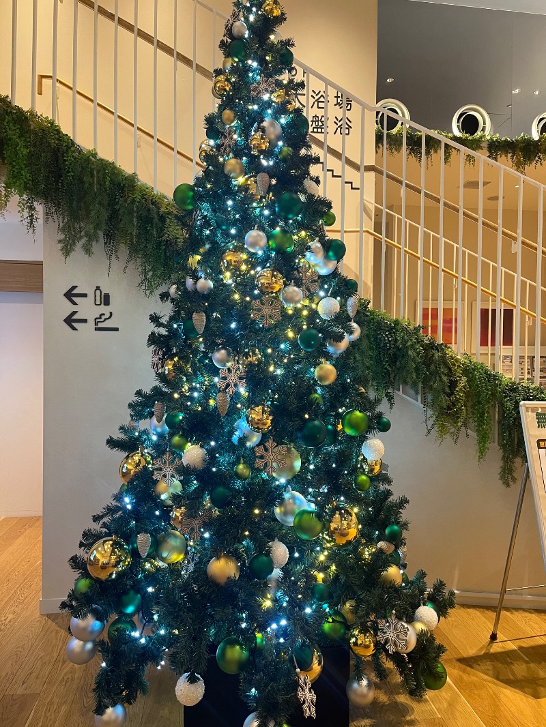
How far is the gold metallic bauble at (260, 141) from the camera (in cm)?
184.2
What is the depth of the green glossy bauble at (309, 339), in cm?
174.1
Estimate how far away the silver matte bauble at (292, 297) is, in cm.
178.2
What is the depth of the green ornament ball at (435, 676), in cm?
188.6
